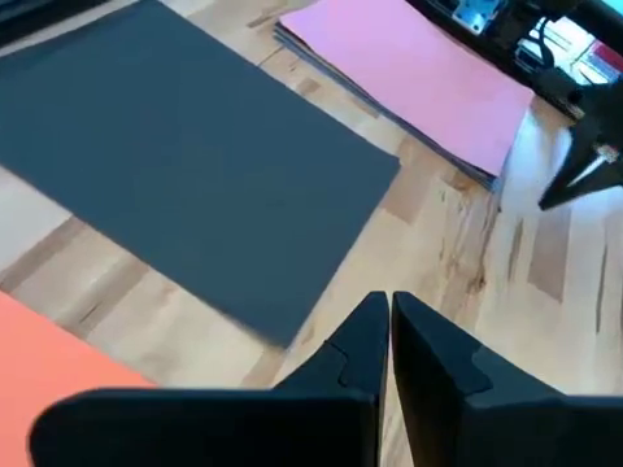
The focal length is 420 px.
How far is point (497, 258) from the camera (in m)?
0.42
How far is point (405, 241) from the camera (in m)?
0.39
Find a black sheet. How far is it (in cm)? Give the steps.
Location: (170, 143)
Opposite edges: (27, 49), (342, 258)
Span in pixels = sqrt((342 - 27)^2 + (258 - 49)^2) = 378 px
True span ≈ 30.3 cm
Depth = focal length * true span / span in pixels = 420 * 30.3 / 378 = 33.7 cm
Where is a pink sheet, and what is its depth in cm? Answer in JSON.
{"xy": [371, 36], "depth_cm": 53.0}
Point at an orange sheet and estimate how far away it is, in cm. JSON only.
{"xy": [12, 363], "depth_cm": 22.7}
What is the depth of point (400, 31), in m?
0.56
